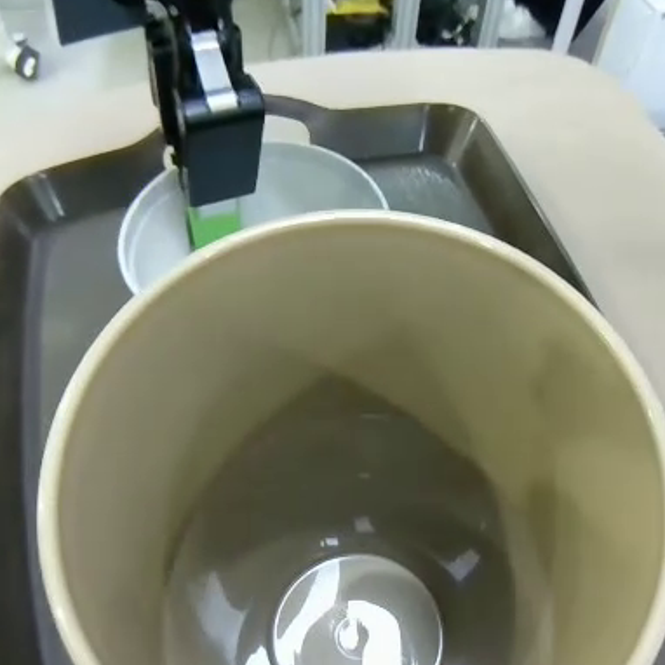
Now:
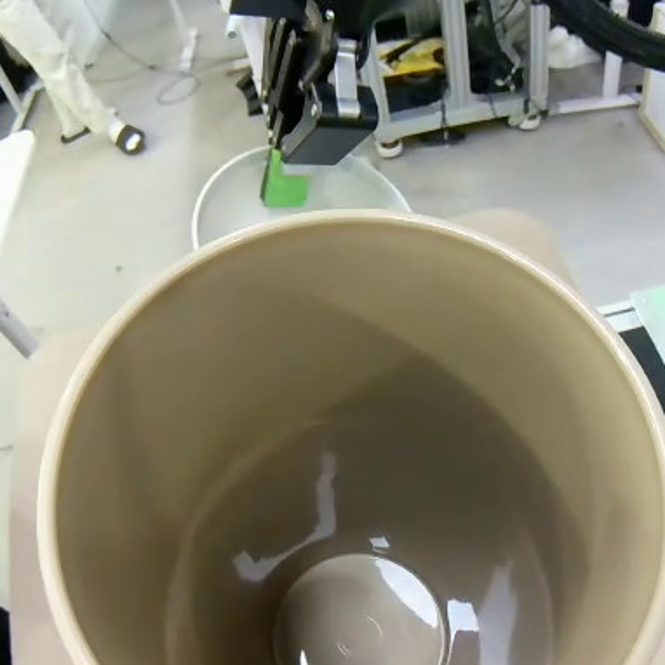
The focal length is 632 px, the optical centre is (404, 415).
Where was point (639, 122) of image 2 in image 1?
hidden
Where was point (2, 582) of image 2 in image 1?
out of view
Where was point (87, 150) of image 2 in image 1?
out of view
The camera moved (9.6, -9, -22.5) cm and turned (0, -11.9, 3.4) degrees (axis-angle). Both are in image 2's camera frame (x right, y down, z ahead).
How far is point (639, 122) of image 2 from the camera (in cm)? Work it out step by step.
Match in image 1: hidden, so can't triangulate
Depth by eye ≈ 204.1 cm
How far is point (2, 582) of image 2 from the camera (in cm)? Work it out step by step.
Match in image 1: out of view, so can't triangulate
Depth by eye ≈ 143.4 cm
